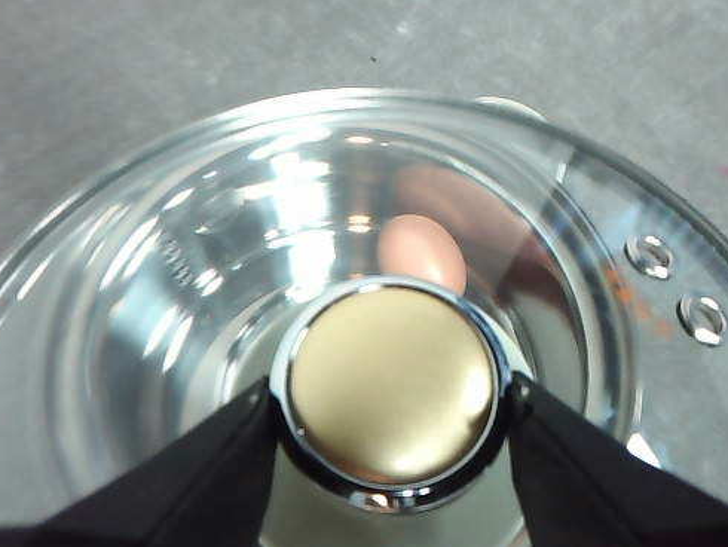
pixel 109,220 depth value:
0.234 m.
pixel 284,366 vs pixel 54,266 farther:
Pixel 54,266.
farther one between pixel 58,540 and pixel 238,467:
Pixel 238,467.
depth reading for pixel 346,410:
0.117 m.
pixel 346,410 distance from pixel 58,540:
0.060 m.
pixel 467,31 distance to camera:
0.528 m.
pixel 109,220 distance from pixel 467,31:
0.381 m.
